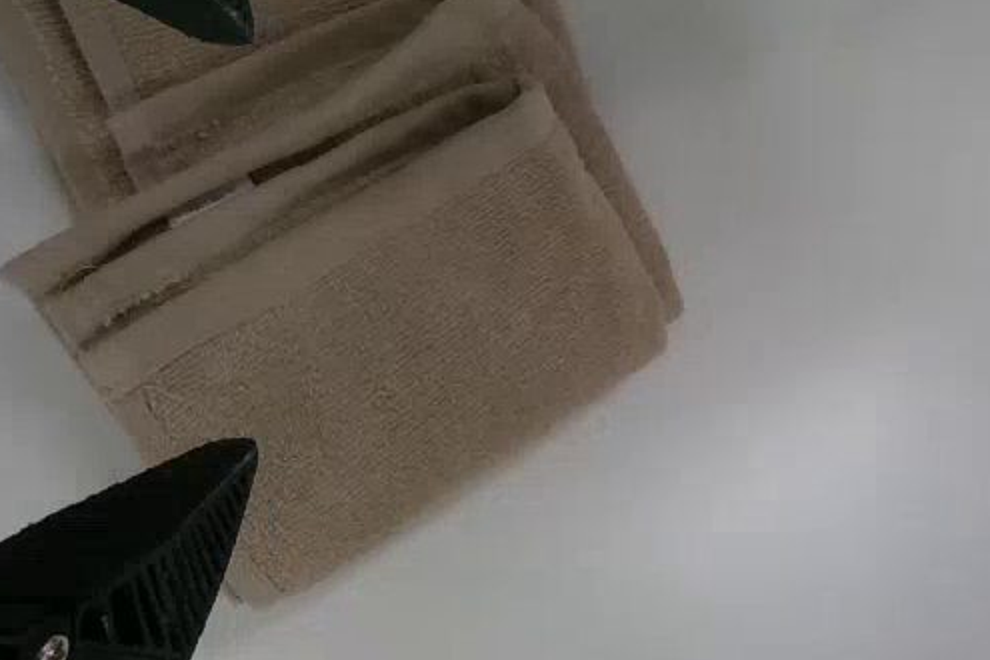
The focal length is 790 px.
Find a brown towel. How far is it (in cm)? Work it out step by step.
Position in the image: (421, 275)
Endpoints: (137, 439), (607, 146)
Apparent size = sqrt((607 - 137)^2 + (439 - 146)^2) = 554 px
True size ≈ 18.1 cm
Depth = focal length * true size / apparent size = 790 * 18.1 / 554 = 25.8 cm
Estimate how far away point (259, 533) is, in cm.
24.0
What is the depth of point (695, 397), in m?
0.35
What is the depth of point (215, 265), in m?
0.24
